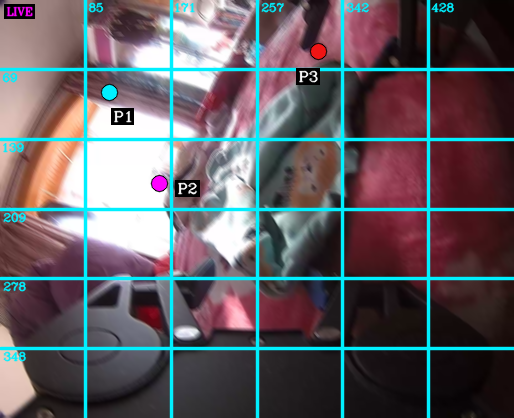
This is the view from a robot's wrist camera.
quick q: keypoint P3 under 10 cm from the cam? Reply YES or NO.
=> NO
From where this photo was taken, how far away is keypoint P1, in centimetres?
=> 201.6
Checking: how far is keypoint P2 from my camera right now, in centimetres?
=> 350.8
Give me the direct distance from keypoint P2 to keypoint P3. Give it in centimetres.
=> 362.7
